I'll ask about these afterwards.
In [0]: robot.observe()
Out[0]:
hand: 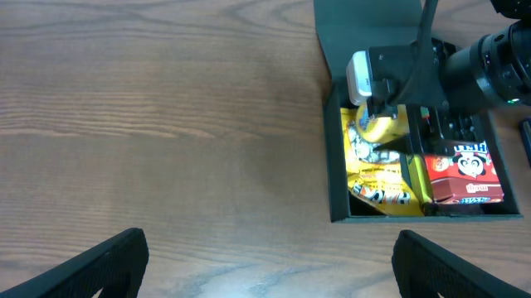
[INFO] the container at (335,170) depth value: 355 mm
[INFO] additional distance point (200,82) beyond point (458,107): 219 mm
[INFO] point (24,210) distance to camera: 389 mm
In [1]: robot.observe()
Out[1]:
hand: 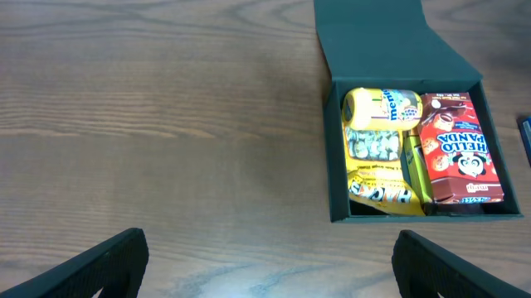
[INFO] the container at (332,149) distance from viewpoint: 376 mm
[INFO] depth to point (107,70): 463 mm
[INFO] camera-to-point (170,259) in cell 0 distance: 364 mm
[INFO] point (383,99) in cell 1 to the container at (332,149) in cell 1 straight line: 92 mm
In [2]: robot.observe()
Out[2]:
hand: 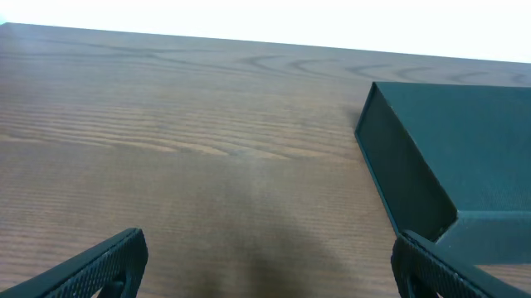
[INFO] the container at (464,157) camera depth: 225 mm
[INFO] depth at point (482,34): 572 mm
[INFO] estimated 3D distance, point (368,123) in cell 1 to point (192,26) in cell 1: 359 mm
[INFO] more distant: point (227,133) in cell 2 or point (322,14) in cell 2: point (322,14) in cell 2
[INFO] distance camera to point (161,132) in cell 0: 424 mm
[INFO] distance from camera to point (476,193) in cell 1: 303 mm
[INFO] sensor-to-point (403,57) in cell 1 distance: 396 mm
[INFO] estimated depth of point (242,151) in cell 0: 412 mm
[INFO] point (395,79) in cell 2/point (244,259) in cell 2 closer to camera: point (244,259) in cell 2
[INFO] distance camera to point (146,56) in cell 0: 471 mm
